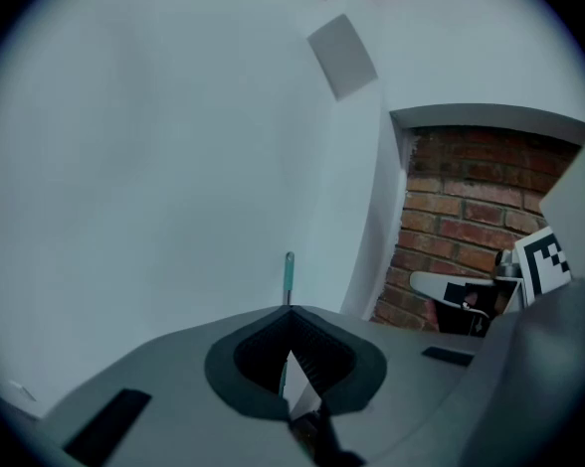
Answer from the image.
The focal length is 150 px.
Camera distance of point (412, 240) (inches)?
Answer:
Point (412, 240) sits about 14.6 inches away.
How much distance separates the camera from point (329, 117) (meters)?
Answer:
About 0.369 meters from the camera.
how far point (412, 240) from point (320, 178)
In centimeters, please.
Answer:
Best guess: 32.0 centimeters.
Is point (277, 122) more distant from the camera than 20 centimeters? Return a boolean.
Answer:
true
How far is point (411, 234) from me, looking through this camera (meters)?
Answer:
0.374 meters from the camera.
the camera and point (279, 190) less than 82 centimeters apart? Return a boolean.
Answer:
true
